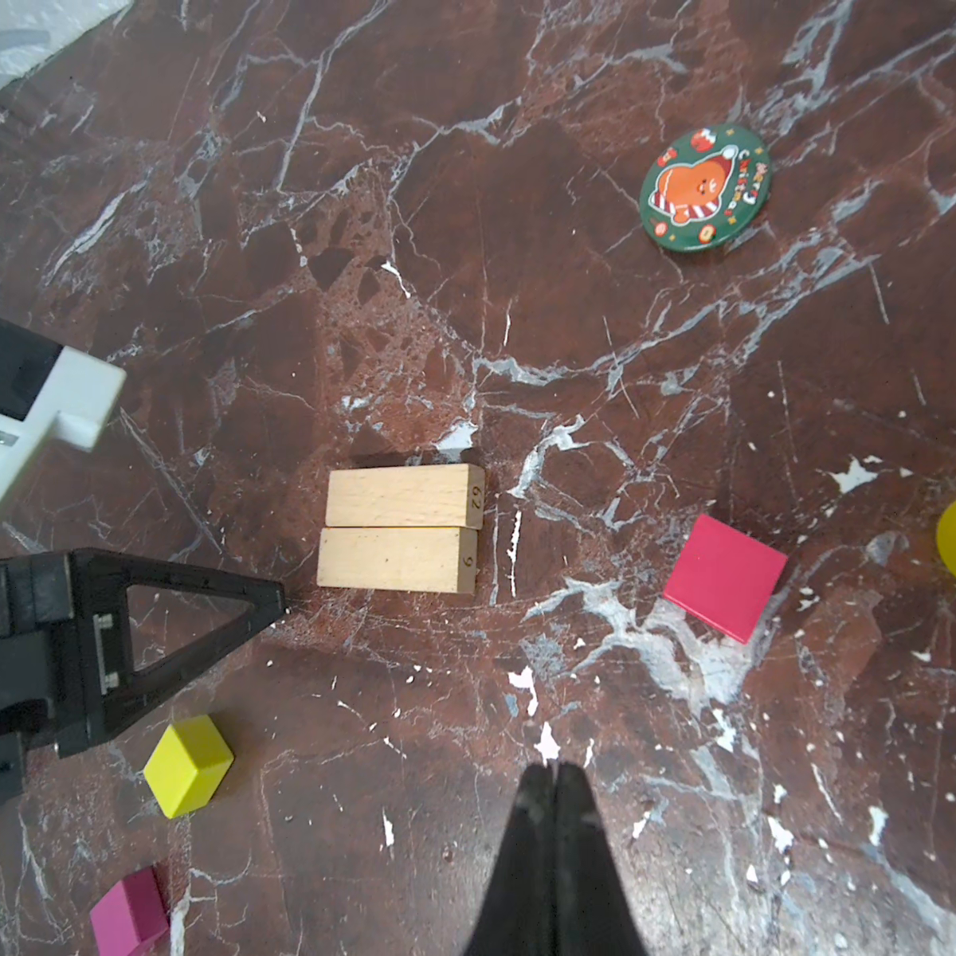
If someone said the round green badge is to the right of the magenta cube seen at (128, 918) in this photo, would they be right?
yes
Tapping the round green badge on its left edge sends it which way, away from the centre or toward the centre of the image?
away from the centre
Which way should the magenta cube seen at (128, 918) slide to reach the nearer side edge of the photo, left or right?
left
